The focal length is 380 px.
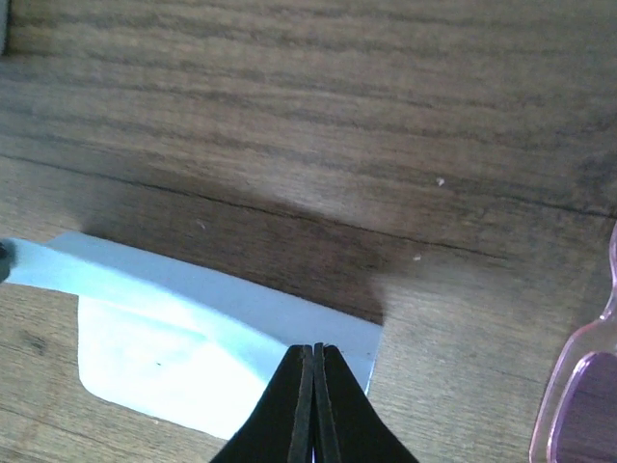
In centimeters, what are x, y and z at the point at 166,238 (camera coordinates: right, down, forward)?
(-5.8, 0.3, 15.5)

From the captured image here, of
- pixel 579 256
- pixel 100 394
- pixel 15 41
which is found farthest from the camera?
pixel 100 394

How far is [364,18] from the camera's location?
0.120m

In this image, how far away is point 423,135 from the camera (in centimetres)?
12.4

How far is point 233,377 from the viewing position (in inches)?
6.37

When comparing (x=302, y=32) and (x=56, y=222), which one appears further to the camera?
(x=56, y=222)

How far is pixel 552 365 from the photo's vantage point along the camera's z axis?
0.130 metres

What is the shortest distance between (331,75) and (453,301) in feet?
0.293

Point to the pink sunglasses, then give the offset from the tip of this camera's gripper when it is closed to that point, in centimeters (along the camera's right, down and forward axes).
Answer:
(583,386), offset (9.5, 1.9, 3.4)

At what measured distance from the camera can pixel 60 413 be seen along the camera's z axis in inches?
7.56

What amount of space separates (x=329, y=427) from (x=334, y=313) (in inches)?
3.27

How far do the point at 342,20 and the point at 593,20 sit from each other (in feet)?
0.237

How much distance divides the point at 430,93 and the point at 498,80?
0.020 metres

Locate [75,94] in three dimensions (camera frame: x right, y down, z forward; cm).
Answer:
(-9.3, -5.5, 15.0)

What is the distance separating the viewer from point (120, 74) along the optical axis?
0.144 meters

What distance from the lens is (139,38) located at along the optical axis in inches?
5.46

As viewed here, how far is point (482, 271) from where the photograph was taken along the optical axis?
0.129m
